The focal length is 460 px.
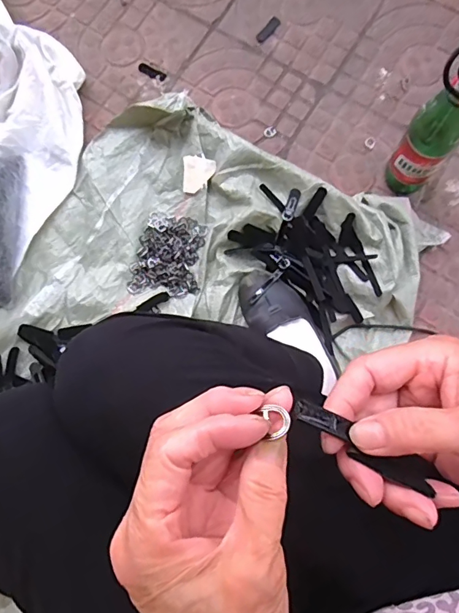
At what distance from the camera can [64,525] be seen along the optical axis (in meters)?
0.286

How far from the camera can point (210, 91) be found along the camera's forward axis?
81.4cm

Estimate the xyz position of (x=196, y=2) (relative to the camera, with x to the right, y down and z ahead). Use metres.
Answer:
(-0.060, -0.560, 0.842)

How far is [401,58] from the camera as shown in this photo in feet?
2.621

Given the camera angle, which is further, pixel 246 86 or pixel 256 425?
pixel 246 86

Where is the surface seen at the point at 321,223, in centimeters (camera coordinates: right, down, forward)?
(14.8, -13.3, 73.7)

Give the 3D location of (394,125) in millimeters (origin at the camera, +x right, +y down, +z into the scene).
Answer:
(287, -314, 793)

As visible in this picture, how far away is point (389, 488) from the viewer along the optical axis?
0.228m

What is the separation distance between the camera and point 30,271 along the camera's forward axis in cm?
76.3

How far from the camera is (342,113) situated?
2.623 ft

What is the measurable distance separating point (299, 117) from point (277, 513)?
0.744m

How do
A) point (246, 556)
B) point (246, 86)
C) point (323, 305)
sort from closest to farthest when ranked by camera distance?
point (246, 556), point (323, 305), point (246, 86)

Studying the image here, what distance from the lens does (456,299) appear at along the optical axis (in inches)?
29.00

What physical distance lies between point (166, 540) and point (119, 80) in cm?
83.0

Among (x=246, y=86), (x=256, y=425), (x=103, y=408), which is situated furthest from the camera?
(x=246, y=86)

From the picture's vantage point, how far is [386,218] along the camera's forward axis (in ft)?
2.375

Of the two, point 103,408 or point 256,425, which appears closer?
point 256,425

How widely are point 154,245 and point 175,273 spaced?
0.192 ft

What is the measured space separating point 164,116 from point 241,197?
7.03 inches

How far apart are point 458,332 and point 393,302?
125 millimetres

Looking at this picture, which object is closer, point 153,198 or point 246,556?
point 246,556

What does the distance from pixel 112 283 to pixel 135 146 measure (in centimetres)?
23.9

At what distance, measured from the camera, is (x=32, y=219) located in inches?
30.18
